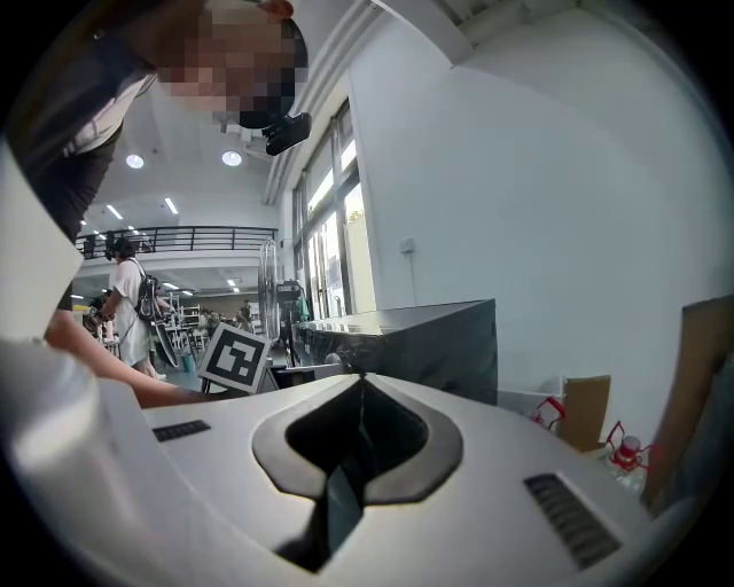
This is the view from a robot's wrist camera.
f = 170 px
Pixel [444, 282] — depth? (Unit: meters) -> 0.91
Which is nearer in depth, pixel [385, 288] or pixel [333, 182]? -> pixel [385, 288]
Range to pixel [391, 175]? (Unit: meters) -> 1.15
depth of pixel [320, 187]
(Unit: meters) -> 3.15
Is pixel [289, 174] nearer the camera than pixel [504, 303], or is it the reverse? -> pixel [504, 303]
